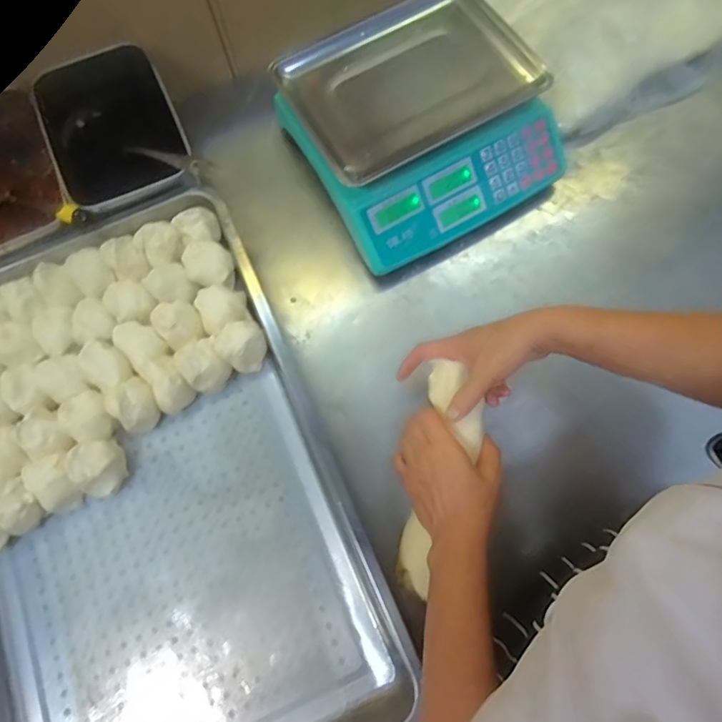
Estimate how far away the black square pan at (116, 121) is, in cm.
60.3
